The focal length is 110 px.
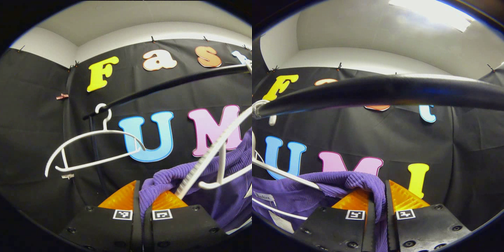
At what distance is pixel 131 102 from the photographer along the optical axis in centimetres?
65.7

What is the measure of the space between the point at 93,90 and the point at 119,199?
2.737 ft

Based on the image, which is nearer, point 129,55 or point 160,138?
point 160,138

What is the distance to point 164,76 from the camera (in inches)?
23.71

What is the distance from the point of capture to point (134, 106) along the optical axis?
25.45 inches

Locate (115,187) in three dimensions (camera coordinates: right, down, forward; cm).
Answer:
(-8.4, 46.6, 63.9)

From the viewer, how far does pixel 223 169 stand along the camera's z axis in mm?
93

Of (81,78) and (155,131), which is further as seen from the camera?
(81,78)

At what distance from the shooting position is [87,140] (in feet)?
2.448

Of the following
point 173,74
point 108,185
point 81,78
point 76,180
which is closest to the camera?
point 173,74

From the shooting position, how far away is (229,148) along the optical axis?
0.416 m

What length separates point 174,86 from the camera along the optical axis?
0.183 meters

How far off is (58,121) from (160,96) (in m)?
0.786

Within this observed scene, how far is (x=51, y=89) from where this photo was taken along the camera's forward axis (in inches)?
30.46

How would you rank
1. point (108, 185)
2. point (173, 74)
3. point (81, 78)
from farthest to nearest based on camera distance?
point (81, 78), point (108, 185), point (173, 74)

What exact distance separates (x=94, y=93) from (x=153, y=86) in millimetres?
665

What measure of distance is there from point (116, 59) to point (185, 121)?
0.754 m

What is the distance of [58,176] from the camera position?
651 mm

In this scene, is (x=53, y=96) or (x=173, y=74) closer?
(x=173, y=74)

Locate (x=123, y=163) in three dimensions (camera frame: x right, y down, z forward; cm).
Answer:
(-2.1, 25.2, 63.5)

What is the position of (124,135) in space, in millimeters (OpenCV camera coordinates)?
(-10, 64, 654)

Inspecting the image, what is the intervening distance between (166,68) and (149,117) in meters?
0.396

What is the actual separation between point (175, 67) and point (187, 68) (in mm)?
84
